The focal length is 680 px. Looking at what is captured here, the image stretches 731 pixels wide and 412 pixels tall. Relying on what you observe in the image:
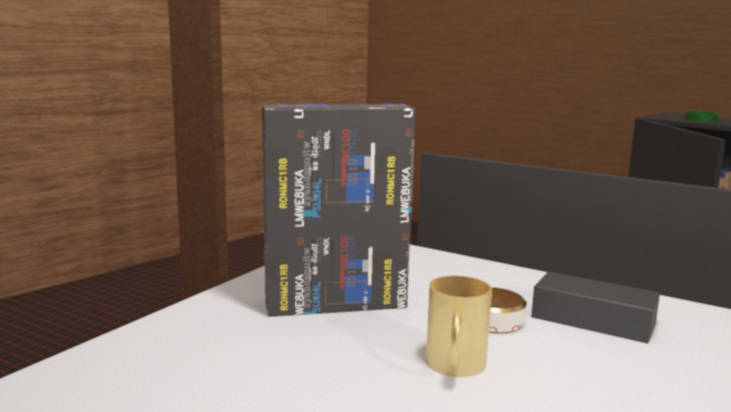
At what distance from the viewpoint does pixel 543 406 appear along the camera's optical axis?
0.723 meters

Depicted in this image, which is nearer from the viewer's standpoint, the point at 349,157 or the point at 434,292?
the point at 434,292

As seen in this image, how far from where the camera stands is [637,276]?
138.3cm

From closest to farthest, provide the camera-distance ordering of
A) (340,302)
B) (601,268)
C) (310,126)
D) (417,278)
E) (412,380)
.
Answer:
(412,380) → (310,126) → (340,302) → (417,278) → (601,268)

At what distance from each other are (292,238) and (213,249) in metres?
1.553

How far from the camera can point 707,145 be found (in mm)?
1789

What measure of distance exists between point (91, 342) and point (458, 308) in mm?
453

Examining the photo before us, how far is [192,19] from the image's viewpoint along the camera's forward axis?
2224 millimetres

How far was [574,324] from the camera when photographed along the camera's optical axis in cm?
91.6

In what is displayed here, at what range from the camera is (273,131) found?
86.4 cm

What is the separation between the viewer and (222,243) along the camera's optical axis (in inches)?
94.02

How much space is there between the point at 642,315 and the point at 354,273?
1.225 feet

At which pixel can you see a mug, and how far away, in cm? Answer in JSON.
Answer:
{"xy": [458, 325], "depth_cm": 73.3}

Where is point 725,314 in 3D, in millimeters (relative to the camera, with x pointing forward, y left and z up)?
(972, -508, -153)

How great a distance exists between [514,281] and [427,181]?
548 millimetres

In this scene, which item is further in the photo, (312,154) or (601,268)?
(601,268)

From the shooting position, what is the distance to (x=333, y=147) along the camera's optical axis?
0.885 meters

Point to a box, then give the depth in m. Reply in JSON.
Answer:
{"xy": [337, 206], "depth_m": 0.907}

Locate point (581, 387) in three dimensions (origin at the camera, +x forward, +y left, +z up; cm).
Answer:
(76.4, -24.0, -20.1)
